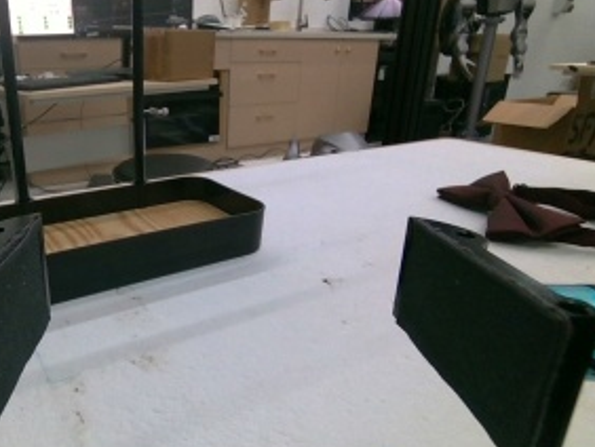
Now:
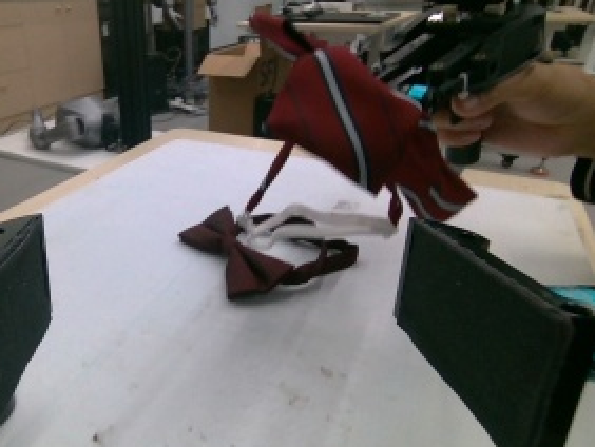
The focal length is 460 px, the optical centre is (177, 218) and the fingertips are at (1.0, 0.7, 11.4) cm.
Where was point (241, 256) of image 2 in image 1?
[512, 206]
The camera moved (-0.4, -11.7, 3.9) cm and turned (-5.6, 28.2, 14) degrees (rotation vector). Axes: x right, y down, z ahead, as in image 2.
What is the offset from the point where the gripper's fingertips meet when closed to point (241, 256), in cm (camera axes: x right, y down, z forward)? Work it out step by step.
In image 1: (512, 206)
Lens distortion: small
Corrected for the turn = (512, 206) rotated by (5.6, -28.2, -14) degrees = (229, 124)
Disparity in y = 124 - 256 = -132 px
Pixels from centre = 124 - 218 = -94 px
Depth = (focal length * move down - pixels from centre * move ahead) / disparity = (460 * (-11.7) - (-94) * 3.9) / (-132) = (-5382 - (-366.6)) / (-132) = -5015.4 / (-132) = 38.0 cm
Right of the camera = (x - centre x) * depth / focal length = (241 - 177) * 38.0 / 460 = 5.3 cm
Down from the camera = (y - centre y) * depth / focal length = (256 - 218) * 38.0 / 460 = 3.1 cm
Offset = (right, down, depth) - fingertips = (5.3, 3.1, 38.0) - (1.0, 0.7, 11.4) = (4.3, 2.4, 26.6) cm
Would the fingertips close on that exact spot? no
